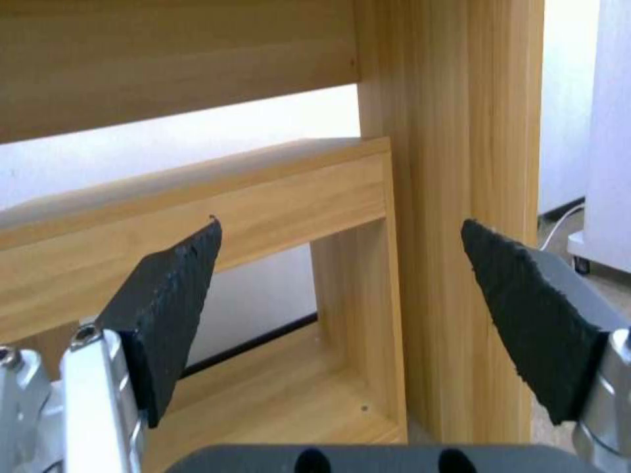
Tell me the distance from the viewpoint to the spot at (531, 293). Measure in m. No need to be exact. ~0.09 m.
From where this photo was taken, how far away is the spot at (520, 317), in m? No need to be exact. ~0.10 m.
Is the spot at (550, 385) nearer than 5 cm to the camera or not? No.
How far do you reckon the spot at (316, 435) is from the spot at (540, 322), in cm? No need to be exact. ~52 cm.
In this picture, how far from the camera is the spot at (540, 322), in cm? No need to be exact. ~9 cm.
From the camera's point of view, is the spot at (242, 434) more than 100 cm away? No.
